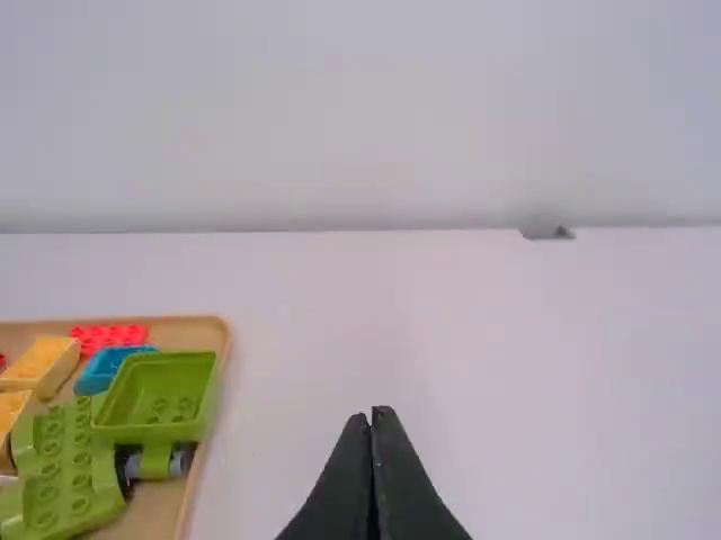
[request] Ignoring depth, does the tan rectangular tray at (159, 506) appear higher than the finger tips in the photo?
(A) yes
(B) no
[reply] (B) no
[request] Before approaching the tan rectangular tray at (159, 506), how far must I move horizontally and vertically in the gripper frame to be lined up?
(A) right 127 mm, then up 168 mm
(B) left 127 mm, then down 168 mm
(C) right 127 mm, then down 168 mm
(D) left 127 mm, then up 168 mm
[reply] (B) left 127 mm, then down 168 mm
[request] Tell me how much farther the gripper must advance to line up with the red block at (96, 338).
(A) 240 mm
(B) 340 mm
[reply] (A) 240 mm
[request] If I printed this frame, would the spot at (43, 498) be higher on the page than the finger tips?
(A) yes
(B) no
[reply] (B) no
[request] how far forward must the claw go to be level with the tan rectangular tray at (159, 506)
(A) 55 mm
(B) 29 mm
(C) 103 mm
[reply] (C) 103 mm
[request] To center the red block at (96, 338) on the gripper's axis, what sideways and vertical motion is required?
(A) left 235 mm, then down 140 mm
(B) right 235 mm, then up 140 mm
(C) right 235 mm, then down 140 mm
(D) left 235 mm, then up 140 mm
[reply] (A) left 235 mm, then down 140 mm
